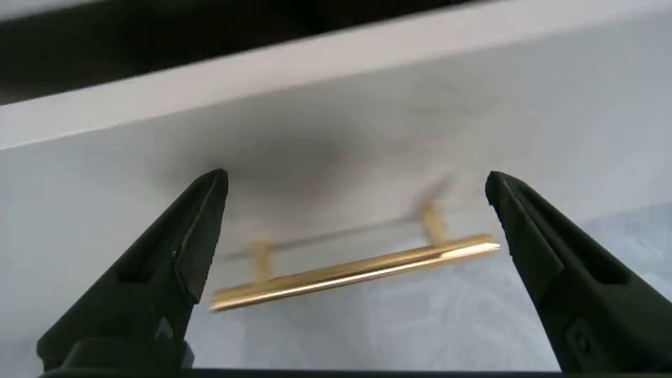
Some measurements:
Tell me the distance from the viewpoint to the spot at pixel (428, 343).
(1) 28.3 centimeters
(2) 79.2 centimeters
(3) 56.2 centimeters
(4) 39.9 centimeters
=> 3
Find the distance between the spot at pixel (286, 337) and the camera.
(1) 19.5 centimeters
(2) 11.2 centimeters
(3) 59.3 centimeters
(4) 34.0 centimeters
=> 3
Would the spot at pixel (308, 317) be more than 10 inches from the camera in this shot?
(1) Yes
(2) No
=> 1
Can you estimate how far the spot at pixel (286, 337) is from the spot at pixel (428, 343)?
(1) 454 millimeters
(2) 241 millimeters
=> 2
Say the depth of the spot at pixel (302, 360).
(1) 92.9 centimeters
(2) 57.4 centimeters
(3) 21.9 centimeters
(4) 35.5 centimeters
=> 2
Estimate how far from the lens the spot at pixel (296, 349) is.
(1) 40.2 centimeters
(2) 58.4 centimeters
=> 2
